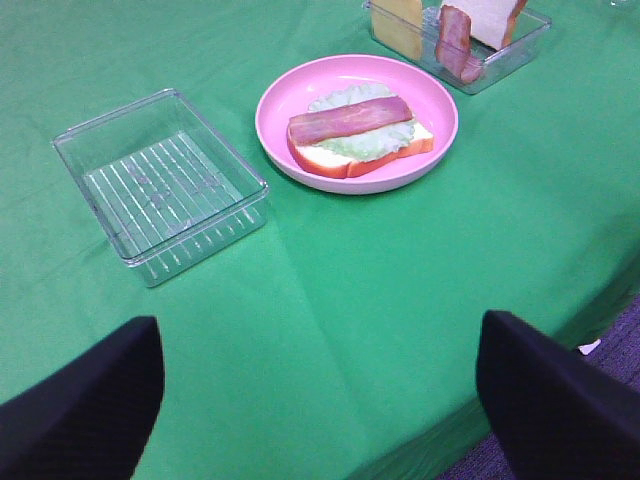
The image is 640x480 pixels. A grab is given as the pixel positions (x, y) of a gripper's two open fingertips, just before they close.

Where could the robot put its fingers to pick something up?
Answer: [[196, 165], [244, 146]]

